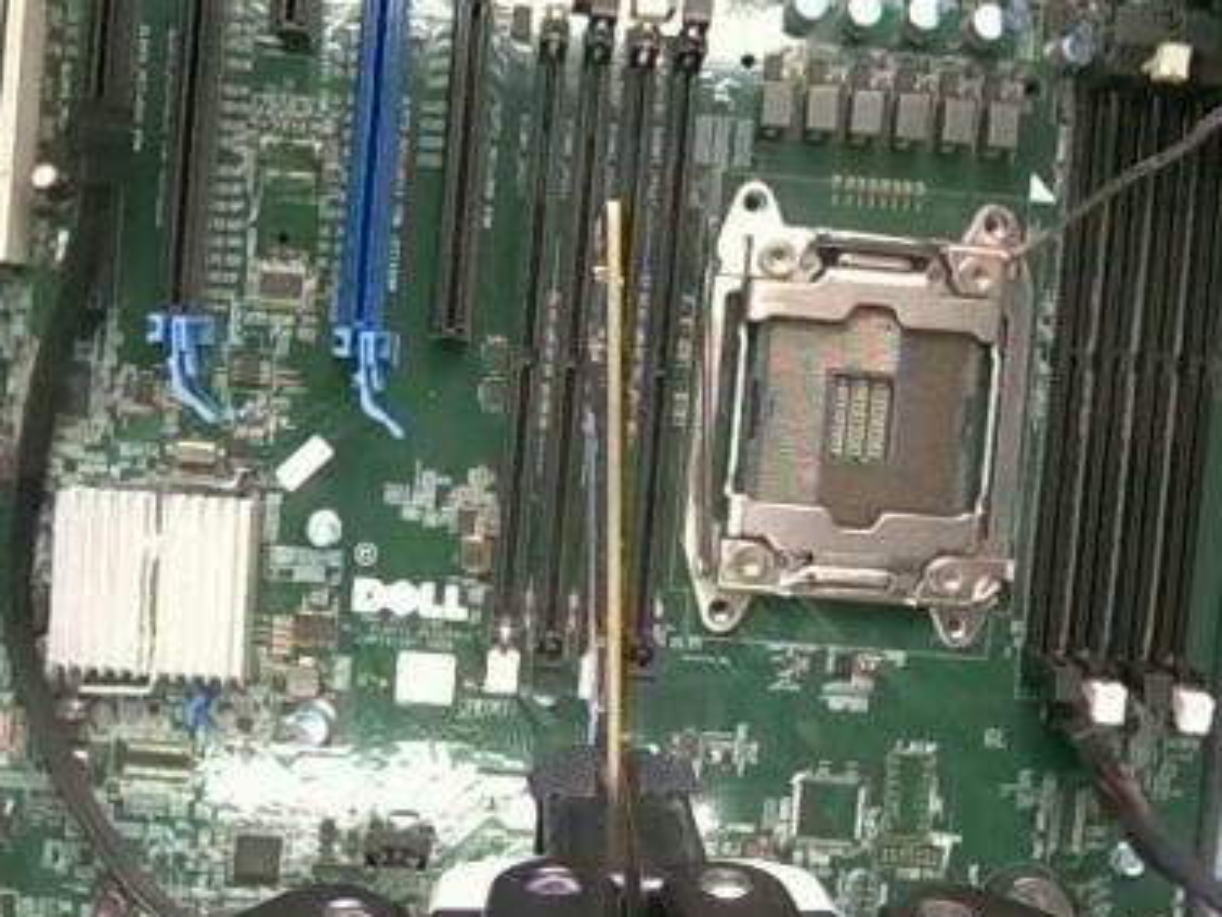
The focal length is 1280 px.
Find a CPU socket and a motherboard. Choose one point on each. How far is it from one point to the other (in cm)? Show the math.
CPU socket: at (859, 356), depth ~ 29.5 cm
Motherboard: at (404, 11), depth ~ 28.9 cm
Gap across the image ~ 13.0 cm
Depth gap = 29.5 - 28.9 = 0.6 cm
Straight-line distance = sqrt(gap across the image**2 + depth gap**2) = sqrt(13.0**2 + 0.6**2) = 13.0 cm
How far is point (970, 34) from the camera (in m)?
0.292
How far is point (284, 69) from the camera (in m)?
0.292
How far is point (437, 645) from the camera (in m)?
0.297
